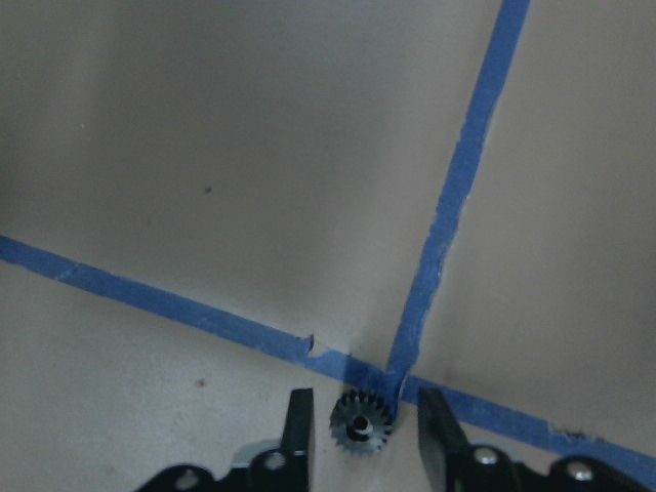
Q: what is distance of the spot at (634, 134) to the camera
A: The camera is 17.1 cm from the spot at (634, 134).
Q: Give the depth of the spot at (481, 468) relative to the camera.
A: Its depth is about 10.8 cm.
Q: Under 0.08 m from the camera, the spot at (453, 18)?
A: No
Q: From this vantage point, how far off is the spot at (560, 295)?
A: About 17.1 cm.
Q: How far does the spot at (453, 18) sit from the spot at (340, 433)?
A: roughly 16.1 cm
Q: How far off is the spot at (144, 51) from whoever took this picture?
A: 20.1 cm.
